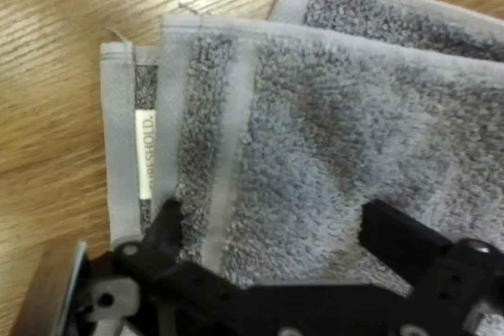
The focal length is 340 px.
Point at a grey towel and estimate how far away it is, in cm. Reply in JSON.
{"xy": [322, 120], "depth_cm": 15.0}
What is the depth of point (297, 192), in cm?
15.6
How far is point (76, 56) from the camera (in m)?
0.158
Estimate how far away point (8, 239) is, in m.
0.176
